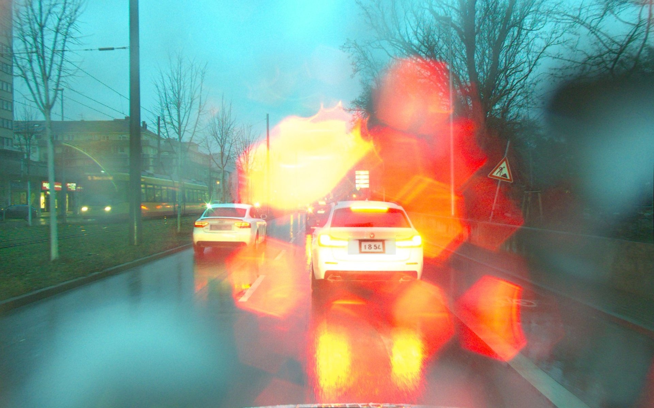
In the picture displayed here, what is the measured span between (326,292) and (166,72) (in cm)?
1609

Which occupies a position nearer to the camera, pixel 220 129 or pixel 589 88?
pixel 589 88

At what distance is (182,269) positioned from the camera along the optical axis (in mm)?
14421

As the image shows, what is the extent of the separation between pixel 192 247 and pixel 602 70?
1158 centimetres

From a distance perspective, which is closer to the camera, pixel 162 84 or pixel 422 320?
pixel 422 320

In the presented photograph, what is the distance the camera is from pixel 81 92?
485 inches

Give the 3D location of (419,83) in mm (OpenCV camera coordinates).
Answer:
(4157, -5378, 26383)

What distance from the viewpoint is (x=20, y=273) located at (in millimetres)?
10719

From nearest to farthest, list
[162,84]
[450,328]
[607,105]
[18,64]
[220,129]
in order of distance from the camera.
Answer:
[450,328], [18,64], [607,105], [162,84], [220,129]

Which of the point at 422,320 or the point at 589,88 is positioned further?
the point at 589,88

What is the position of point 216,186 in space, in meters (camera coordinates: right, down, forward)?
(-3.11, -0.37, 14.71)

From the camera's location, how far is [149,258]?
13.4m

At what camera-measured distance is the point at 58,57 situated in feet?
39.3

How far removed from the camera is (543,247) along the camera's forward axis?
39.5ft

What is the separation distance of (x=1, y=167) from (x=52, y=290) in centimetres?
5397

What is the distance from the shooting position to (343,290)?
8025 mm

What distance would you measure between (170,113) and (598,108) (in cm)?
1499

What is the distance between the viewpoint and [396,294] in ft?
26.6

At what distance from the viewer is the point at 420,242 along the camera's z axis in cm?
818

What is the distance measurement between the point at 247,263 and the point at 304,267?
6.92 meters

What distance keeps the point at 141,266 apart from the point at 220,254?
256 centimetres

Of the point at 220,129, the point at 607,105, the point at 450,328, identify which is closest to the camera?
the point at 450,328

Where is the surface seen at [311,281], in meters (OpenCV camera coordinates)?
(-0.31, 1.15, 8.21)
